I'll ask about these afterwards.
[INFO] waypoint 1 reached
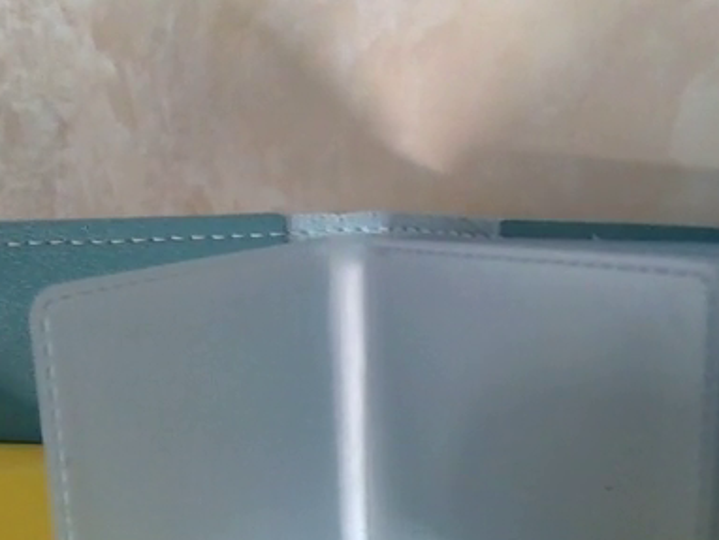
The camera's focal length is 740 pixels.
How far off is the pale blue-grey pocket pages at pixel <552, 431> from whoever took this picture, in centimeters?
8.5 cm.
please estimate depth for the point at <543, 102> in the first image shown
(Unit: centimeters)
10.9 cm.
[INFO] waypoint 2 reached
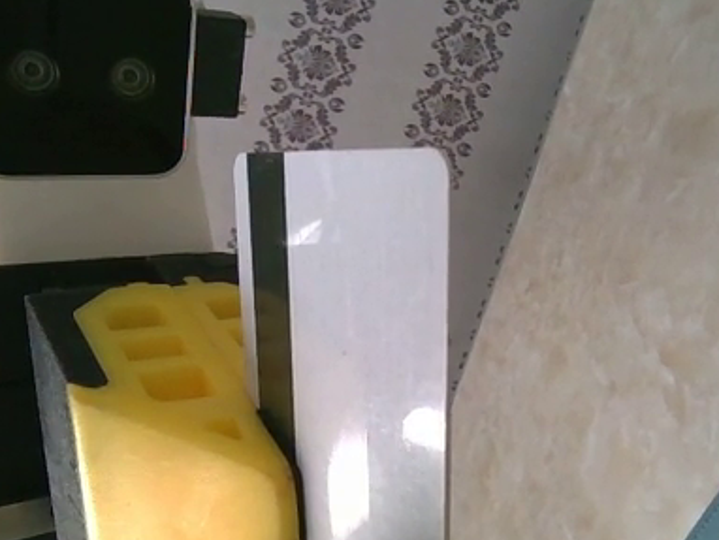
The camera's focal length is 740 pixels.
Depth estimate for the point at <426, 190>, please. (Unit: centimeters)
7.3 cm.
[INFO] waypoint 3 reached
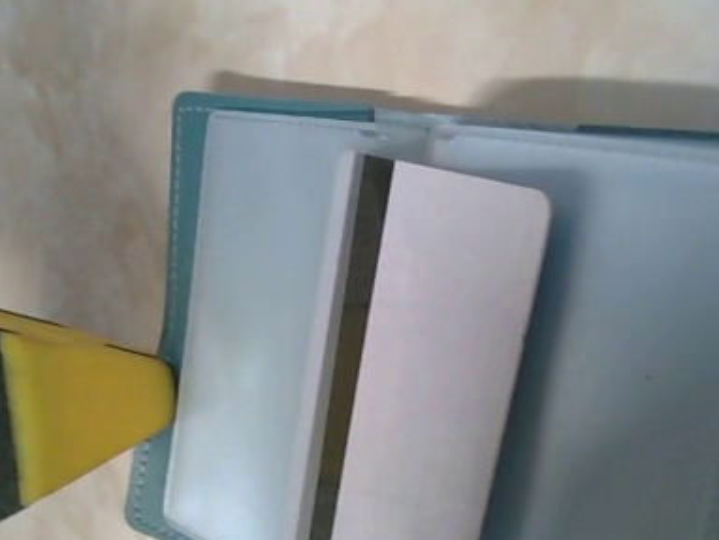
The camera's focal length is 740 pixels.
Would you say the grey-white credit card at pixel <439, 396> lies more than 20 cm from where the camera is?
No.
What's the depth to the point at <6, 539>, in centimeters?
28.0 cm.
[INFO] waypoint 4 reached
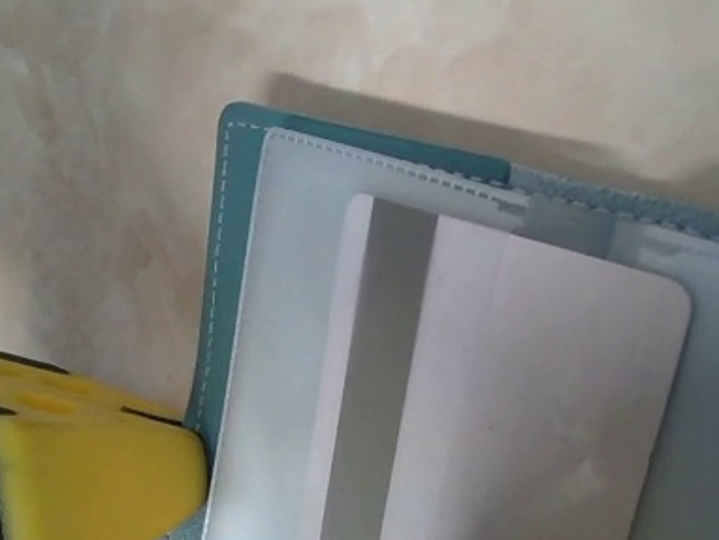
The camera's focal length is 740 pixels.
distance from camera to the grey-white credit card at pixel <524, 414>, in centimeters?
8.8 cm.
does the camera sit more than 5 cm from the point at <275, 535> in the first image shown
Yes.
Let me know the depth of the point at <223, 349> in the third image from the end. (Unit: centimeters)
13.1 cm.
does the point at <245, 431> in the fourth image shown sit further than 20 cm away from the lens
No.
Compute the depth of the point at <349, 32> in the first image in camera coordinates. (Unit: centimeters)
14.7 cm.
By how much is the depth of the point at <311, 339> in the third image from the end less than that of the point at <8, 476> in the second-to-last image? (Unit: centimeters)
5.1 cm.
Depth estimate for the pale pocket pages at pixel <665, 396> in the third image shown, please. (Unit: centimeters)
8.4 cm.
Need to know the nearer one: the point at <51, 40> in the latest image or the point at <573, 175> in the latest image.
The point at <573, 175> in the latest image.
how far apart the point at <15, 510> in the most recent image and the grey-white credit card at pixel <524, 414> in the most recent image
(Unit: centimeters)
8.0 cm.
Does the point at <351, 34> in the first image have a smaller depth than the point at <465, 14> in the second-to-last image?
No.
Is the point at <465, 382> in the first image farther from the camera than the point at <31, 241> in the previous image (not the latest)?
No.
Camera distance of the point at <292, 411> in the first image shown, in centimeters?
10.9 cm.
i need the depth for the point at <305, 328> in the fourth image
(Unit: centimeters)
11.7 cm.
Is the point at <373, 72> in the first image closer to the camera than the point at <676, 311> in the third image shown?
No.
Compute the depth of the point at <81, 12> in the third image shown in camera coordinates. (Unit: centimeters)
23.1 cm.
